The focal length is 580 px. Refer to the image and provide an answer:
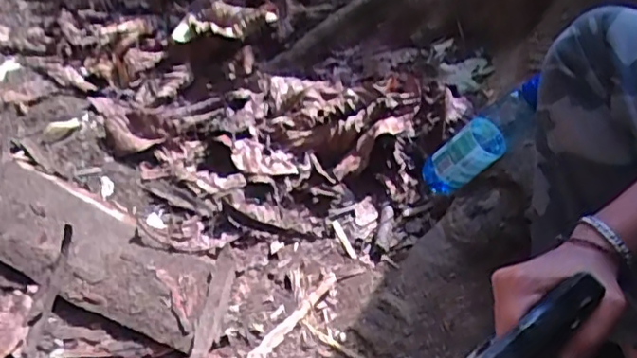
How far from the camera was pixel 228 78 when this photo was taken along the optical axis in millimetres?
1062

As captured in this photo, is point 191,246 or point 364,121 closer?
point 191,246

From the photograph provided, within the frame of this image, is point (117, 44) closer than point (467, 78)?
No

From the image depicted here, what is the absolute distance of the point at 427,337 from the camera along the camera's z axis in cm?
66.7

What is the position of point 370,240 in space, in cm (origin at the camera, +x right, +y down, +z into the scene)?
(6.9, 8.2, 78.0)

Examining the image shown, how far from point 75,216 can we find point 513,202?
1.930 feet

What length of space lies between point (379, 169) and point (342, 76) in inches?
9.84

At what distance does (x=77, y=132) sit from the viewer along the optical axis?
0.95 m

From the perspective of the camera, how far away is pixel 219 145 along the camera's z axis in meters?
0.89

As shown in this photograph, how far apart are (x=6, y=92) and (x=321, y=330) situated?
74.9 centimetres

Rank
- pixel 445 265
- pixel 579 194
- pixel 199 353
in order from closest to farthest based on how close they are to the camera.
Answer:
pixel 579 194, pixel 199 353, pixel 445 265

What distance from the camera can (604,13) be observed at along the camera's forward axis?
593 mm

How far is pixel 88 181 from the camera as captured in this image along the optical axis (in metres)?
0.87

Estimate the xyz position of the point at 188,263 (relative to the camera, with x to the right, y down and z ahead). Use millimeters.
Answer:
(-166, 108, 744)

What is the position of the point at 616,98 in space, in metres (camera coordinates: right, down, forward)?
(0.286, -0.078, 0.558)

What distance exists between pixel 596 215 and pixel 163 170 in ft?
1.99

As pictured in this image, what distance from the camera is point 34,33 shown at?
1.26m

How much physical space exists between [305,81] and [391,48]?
0.17 metres

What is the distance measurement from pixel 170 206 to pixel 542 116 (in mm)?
503

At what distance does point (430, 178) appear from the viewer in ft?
2.79

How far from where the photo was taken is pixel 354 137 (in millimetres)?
884

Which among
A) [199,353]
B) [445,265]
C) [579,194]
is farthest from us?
[445,265]

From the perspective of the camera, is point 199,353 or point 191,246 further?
point 191,246
